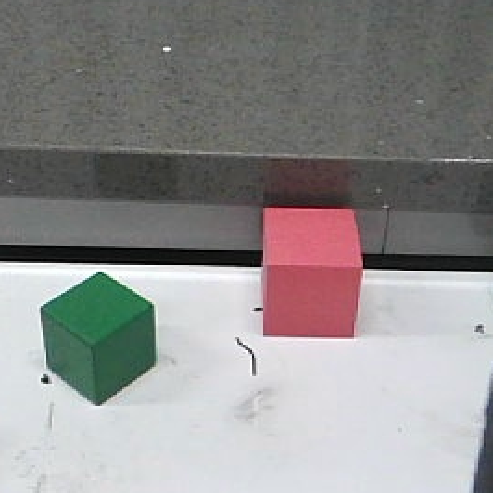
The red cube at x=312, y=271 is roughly 0.059 metres across.
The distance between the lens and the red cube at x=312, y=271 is 0.550 metres.
